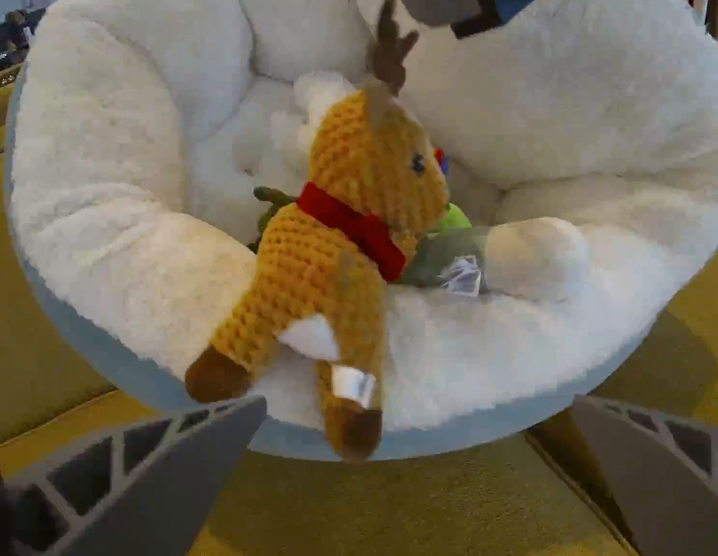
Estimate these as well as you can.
How far is the spot at pixel <672, 332> located from the spot at pixel <620, 191>? Report lengths in centimetres. Number only.
Answer:
14.5
depth of the spot at pixel <646, 73>
Report lengths in centimetres. Number only.
Answer:
27.7
what is distance of the spot at pixel <620, 191> to the camera
Report lengths in centimetres. Number only.
Answer:
32.7
So which is further, the spot at pixel <672, 332> or the spot at pixel <708, 444>?
Answer:
spot at pixel <672, 332>
how far away is the spot at pixel <83, 461> from the camera in this shot
Report lengths in centimetres. Number only.
Answer:
7.9
The spot at pixel <140, 172> nearer to the lens than the spot at pixel <306, 419>? True or false?
Answer:
False.
From the spot at pixel <708, 444>, how far is the spot at pixel <306, 419>? Report lengths in centimetres. Number only.
Answer:
17.8
